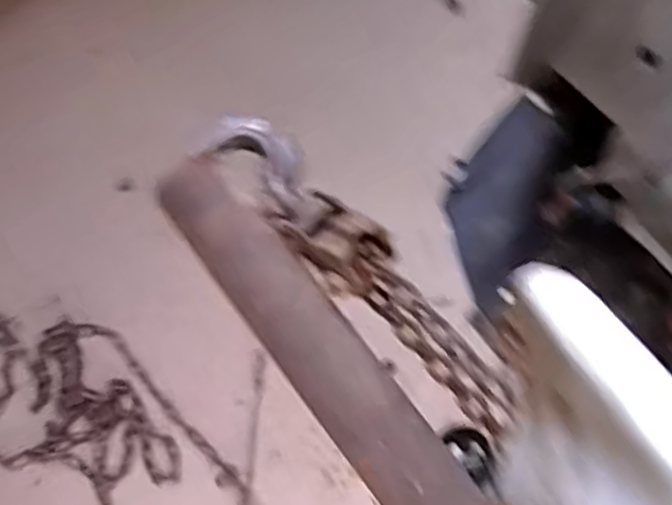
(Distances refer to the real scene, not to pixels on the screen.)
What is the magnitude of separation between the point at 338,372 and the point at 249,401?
0.516 m

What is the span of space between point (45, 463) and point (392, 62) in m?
1.032

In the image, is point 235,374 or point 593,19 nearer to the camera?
point 593,19

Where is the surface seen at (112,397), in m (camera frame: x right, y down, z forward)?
(-0.300, 0.195, 0.991)

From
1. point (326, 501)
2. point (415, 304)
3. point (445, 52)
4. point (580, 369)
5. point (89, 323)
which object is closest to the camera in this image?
point (580, 369)

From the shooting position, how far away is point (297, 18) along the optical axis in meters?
1.577

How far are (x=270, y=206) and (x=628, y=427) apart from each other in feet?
1.285

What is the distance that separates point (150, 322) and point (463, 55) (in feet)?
2.918

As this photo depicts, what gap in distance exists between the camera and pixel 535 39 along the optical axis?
577 mm

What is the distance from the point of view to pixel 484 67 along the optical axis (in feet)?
5.025

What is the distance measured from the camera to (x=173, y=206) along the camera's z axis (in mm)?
560

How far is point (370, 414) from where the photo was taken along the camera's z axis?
0.527m

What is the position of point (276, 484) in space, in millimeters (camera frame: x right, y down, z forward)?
(-77, 302, 948)

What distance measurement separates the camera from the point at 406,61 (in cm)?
155.1

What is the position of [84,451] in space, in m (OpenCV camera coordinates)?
(-0.328, 0.260, 0.966)

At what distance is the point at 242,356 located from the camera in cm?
102.9

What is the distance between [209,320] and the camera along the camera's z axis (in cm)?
104.3

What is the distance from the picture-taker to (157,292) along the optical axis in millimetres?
1044

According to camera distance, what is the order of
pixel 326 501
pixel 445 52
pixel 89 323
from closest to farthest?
1. pixel 326 501
2. pixel 89 323
3. pixel 445 52

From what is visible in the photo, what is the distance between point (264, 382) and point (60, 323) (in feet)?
0.991

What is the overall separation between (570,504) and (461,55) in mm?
1407
